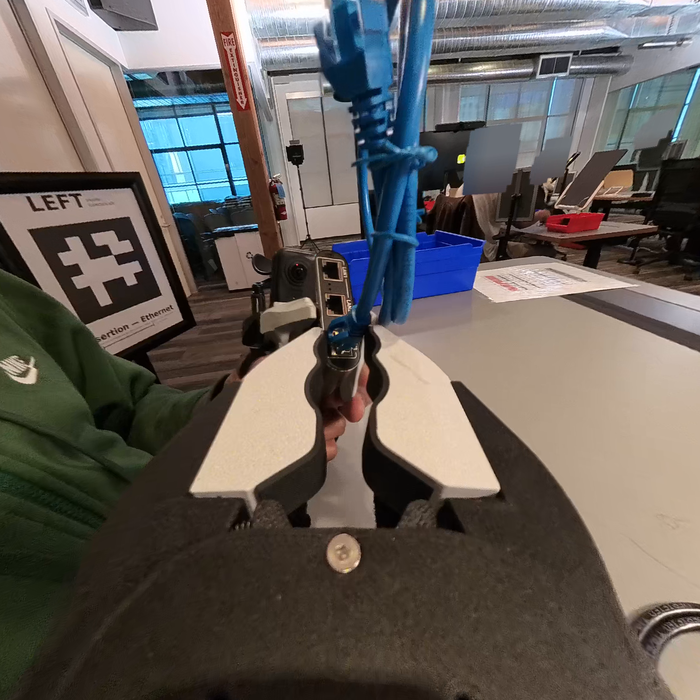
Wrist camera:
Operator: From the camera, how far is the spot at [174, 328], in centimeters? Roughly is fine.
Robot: 64 cm
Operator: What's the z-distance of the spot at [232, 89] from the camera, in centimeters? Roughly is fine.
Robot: 231 cm
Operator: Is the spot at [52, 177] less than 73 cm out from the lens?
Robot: yes
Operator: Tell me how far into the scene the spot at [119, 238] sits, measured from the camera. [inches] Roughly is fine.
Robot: 21 in
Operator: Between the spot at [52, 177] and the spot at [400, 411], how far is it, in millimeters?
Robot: 636 mm
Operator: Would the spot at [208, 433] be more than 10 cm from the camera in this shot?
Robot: no
